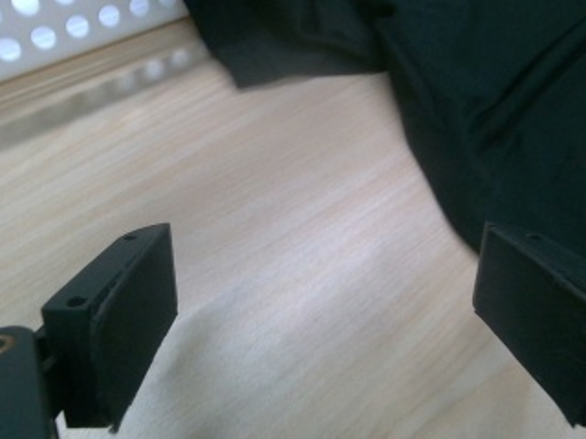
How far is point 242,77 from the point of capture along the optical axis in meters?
0.174

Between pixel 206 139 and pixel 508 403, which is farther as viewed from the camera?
pixel 206 139

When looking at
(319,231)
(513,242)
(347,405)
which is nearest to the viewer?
(513,242)

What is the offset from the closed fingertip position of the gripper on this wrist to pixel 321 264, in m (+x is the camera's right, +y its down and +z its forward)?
(0.002, 0.007, 0.019)

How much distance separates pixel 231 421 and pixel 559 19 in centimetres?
25.4

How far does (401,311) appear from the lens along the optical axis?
0.125m

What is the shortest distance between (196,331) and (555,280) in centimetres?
9.2

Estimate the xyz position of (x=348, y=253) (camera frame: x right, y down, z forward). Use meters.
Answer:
(0.019, 0.011, 0.136)

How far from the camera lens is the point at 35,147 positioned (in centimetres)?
15.1

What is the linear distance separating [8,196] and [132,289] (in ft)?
0.328

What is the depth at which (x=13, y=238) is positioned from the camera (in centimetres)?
13.1

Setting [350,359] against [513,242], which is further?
[350,359]

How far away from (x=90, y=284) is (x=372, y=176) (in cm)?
11.2

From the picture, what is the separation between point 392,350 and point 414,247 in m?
0.037

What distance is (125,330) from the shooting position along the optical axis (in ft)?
0.232

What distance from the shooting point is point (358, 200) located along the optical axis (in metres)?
0.148

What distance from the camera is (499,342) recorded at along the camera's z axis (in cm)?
12.2

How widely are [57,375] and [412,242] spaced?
0.366ft

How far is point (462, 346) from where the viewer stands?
0.120 meters

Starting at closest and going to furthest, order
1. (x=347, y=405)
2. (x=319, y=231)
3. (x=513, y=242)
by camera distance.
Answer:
1. (x=513, y=242)
2. (x=347, y=405)
3. (x=319, y=231)

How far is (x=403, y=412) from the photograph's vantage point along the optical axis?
11.0cm

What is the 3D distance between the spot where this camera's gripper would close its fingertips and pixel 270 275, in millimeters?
24

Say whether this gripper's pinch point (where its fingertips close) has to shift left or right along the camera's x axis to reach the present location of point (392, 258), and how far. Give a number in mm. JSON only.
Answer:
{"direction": "right", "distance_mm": 26}

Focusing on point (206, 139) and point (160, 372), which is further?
point (206, 139)

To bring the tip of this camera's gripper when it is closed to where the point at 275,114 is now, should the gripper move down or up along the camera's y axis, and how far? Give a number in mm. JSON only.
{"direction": "up", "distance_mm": 52}

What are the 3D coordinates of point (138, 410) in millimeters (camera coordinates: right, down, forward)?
(-42, 52, 106)

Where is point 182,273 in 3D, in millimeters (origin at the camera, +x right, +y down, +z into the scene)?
(-36, 17, 128)
